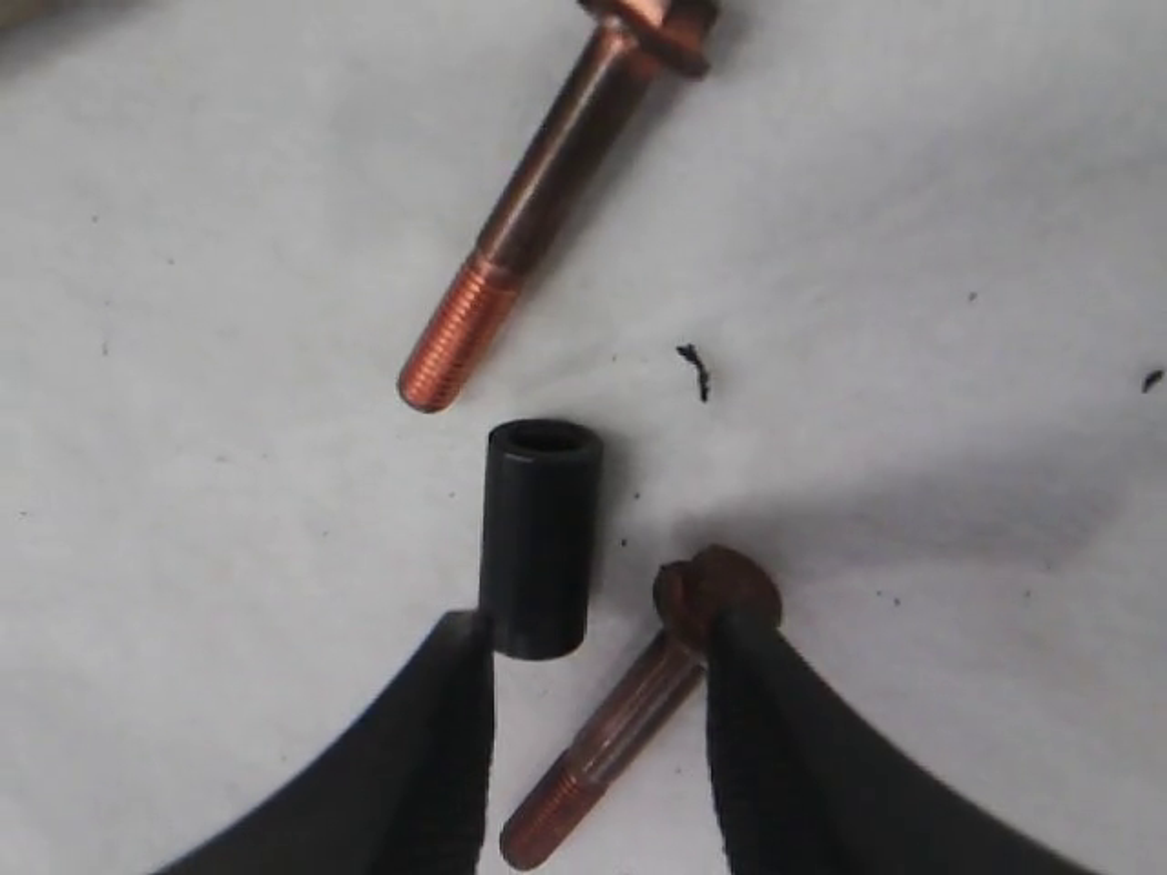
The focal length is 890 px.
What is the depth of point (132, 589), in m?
0.182
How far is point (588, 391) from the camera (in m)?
0.143
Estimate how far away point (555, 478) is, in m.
0.134
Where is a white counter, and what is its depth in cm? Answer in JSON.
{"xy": [949, 365], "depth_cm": 12.7}
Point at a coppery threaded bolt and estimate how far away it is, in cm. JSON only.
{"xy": [629, 731], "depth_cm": 14.8}
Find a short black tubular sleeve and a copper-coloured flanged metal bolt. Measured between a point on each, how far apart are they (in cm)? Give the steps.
Short black tubular sleeve: pixel (542, 536), depth ≈ 13.6 cm
Copper-coloured flanged metal bolt: pixel (557, 203), depth ≈ 12.6 cm
Offset in the image plane ≈ 4.9 cm
Depth offset = 13.6 - 12.6 = 1.0 cm
Distance = √(offset in the image plane² + depth offset²) = √(4.9² + 1.0²) = 5.0 cm
